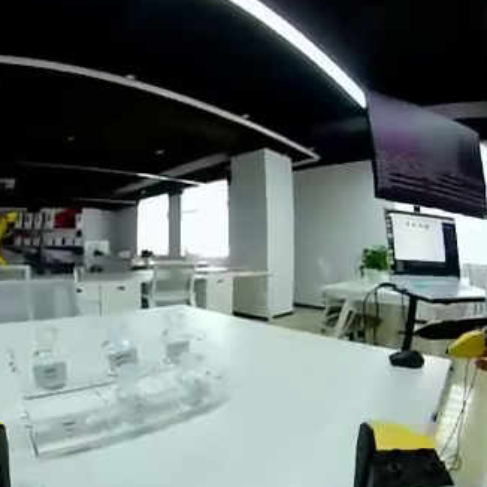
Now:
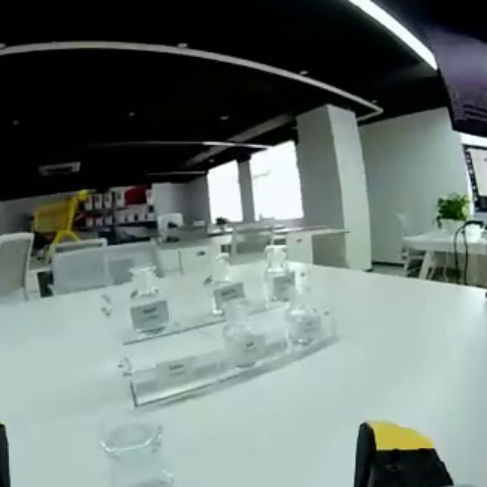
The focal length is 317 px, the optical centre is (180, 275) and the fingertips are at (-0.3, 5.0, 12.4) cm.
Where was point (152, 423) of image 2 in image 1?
[36, 482]
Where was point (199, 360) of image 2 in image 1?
[92, 417]
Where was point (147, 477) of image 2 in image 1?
out of view
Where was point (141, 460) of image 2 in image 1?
out of view
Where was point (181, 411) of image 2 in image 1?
[74, 463]
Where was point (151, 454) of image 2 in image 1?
out of view
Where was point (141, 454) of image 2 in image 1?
out of view
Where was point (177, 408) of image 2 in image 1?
[71, 459]
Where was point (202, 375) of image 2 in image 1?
[95, 430]
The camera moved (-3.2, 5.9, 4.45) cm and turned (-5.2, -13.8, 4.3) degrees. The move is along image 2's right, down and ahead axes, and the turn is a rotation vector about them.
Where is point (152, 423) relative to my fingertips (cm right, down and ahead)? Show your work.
Match in image 1: (36, 482)
Lens distortion: too large to triangulate
Estimated depth ~ 17.6 cm
Right of the camera ~ -1.7 cm
Down from the camera ~ 9.0 cm
Offset = (right, down, depth) - fingertips = (-1.7, 9.0, 17.6) - (-0.3, 5.0, 12.4) = (-1.4, 4.0, 5.2) cm
If I closed now, would that point be between the fingertips? no
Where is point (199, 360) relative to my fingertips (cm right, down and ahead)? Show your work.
Match in image 1: (92, 417)
Lens distortion: too large to triangulate
Estimated depth ~ 38.1 cm
Right of the camera ~ 2.4 cm
Down from the camera ~ 10.6 cm
Offset = (right, down, depth) - fingertips = (2.4, 10.6, 38.1) - (-0.3, 5.0, 12.4) = (2.7, 5.6, 25.7) cm
If I closed now, would that point be between the fingertips? no
